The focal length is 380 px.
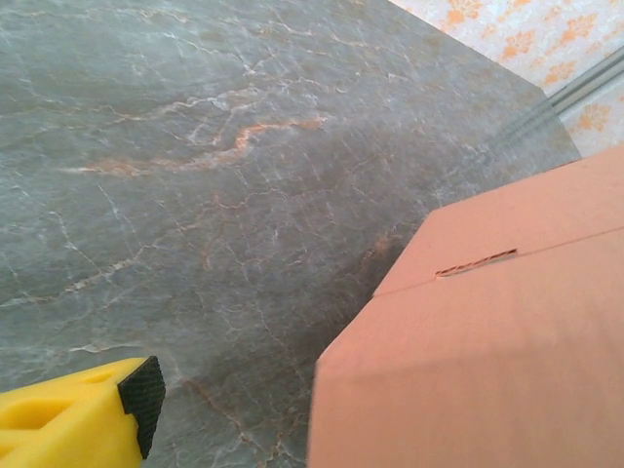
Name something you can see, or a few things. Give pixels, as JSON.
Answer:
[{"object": "card", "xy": [487, 341]}]

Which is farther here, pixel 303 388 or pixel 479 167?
pixel 479 167

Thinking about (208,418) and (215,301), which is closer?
(208,418)

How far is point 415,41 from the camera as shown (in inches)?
18.25

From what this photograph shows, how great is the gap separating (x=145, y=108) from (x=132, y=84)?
0.02 m

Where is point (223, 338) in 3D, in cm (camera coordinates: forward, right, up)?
(17.3, -3.8, -4.7)

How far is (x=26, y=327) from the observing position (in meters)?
0.14

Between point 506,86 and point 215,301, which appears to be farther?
point 506,86

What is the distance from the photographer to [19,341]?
0.13 metres

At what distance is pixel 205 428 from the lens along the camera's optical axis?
153mm

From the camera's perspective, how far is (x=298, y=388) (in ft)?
0.60

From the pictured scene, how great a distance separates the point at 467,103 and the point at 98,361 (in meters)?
0.47

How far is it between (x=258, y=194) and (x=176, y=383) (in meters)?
0.11

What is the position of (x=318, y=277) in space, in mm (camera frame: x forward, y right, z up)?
(218, 6, -24)

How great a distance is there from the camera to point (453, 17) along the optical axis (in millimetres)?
526

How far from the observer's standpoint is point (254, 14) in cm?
30.1

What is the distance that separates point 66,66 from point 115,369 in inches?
6.88

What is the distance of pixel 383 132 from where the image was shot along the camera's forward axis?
12.94 inches
